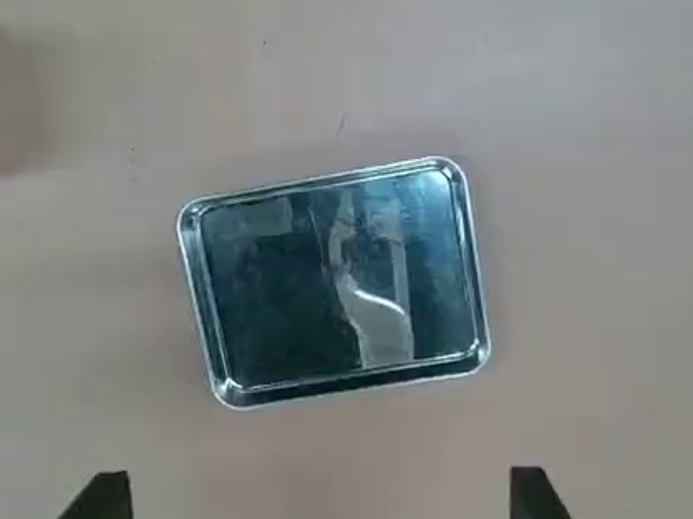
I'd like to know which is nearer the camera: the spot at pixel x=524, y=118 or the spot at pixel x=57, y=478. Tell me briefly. Closer: the spot at pixel x=524, y=118
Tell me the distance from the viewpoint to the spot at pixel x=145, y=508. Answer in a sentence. I'd say 65.8 centimetres.
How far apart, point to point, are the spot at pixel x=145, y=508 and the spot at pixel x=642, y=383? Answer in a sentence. They're about 50.6 centimetres apart.
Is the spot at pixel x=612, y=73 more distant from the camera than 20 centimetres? Yes.
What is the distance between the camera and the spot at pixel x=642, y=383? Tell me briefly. Maybe 60.3 centimetres.
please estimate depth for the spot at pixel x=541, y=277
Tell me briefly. 59.3 centimetres or so.
